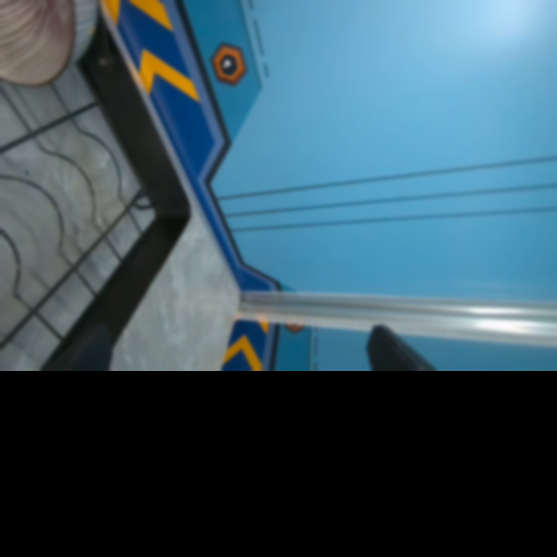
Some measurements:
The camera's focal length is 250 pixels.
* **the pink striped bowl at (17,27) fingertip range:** 23.6 cm
